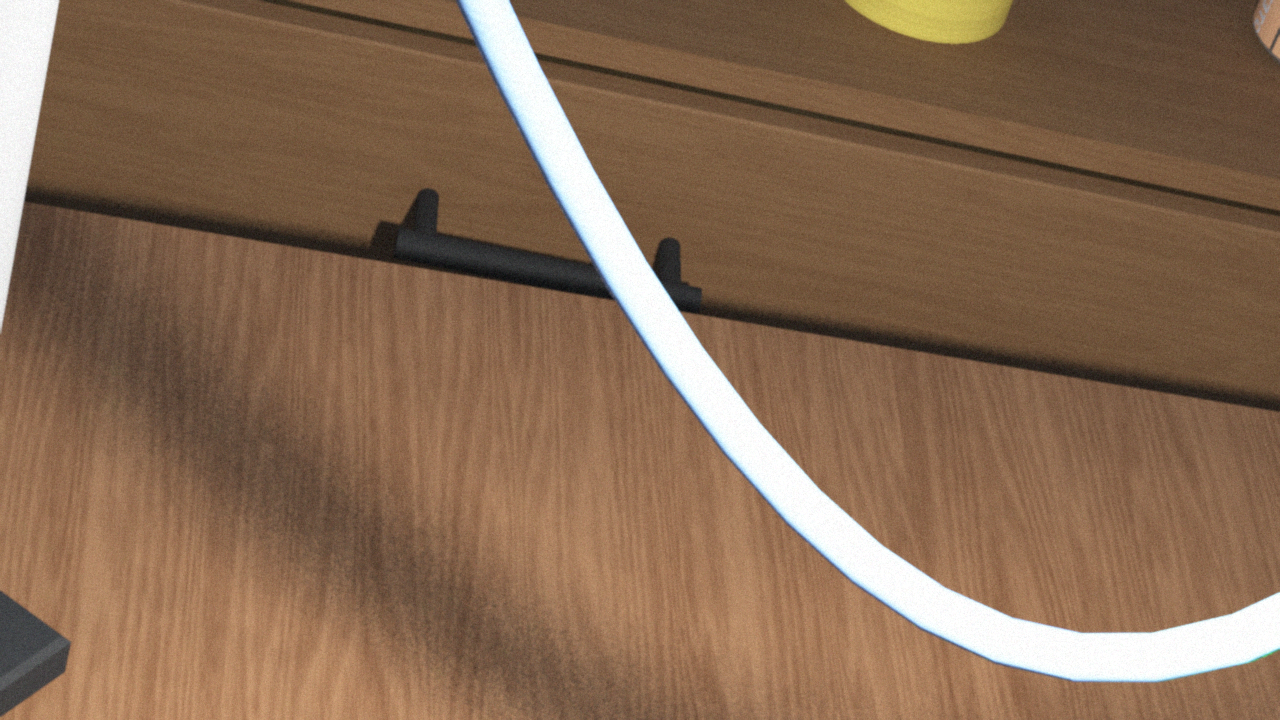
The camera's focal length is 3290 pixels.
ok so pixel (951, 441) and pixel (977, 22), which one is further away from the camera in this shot Pixel (977, 22)
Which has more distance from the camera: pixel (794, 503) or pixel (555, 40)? Pixel (555, 40)
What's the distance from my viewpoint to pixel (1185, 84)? 120.9 cm
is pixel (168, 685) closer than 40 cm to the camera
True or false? False
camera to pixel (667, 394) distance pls 100.3 cm
